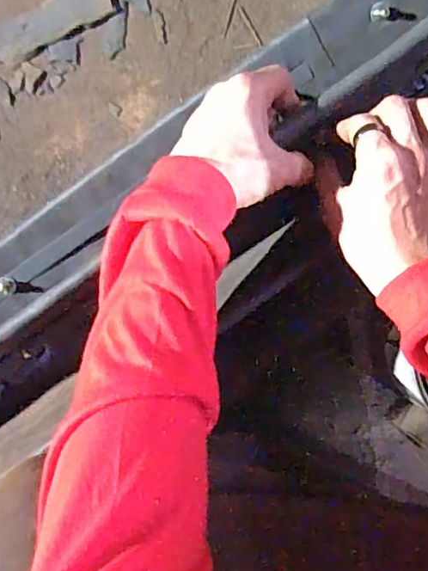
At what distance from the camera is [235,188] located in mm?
341

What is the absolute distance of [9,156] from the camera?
79.1cm

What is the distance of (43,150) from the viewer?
2.552 ft

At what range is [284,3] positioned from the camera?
0.728 meters

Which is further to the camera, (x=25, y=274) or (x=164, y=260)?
(x=25, y=274)

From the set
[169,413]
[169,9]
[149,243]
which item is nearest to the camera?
[169,413]

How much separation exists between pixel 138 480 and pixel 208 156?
18.6cm

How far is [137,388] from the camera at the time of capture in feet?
0.906

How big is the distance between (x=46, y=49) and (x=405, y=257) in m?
0.650

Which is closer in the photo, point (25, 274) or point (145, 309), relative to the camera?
point (145, 309)

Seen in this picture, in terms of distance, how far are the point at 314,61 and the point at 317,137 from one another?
0.095 meters

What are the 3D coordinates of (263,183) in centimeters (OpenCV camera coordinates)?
(3.3, -6.6, 35.0)

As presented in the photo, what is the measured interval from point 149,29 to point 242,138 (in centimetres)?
50.6

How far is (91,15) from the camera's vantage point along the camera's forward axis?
2.529 feet

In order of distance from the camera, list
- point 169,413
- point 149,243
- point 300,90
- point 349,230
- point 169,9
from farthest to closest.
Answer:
point 169,9
point 300,90
point 349,230
point 149,243
point 169,413

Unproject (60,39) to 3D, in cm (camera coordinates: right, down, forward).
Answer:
(-21.1, -34.5, 78.2)

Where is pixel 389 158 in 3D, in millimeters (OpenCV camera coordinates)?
(108, -78, 324)

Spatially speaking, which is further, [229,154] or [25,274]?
[25,274]

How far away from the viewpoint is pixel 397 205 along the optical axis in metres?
0.331

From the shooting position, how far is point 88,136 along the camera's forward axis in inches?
30.09

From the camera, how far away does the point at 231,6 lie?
73.5 cm

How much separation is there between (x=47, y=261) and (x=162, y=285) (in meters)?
0.206

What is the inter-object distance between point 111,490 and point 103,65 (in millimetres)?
663
